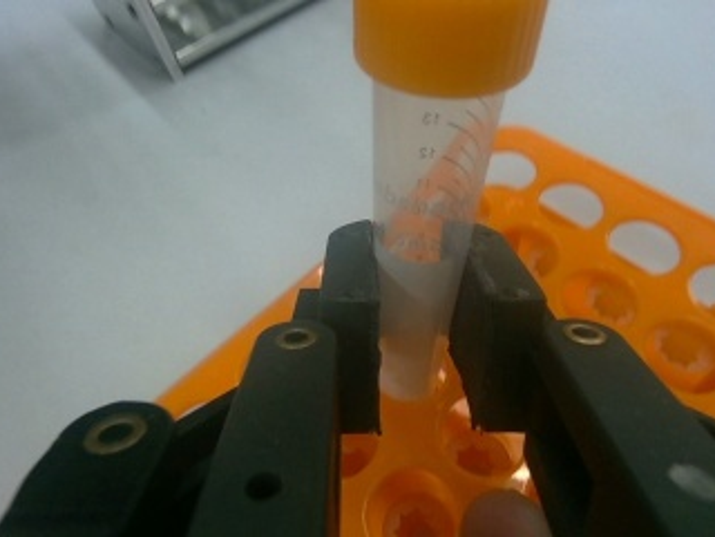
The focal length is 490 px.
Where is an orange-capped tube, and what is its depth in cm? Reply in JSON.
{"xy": [439, 48], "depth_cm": 5.1}
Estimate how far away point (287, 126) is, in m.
0.245
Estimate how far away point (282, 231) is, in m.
0.206
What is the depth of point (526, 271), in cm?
8.2
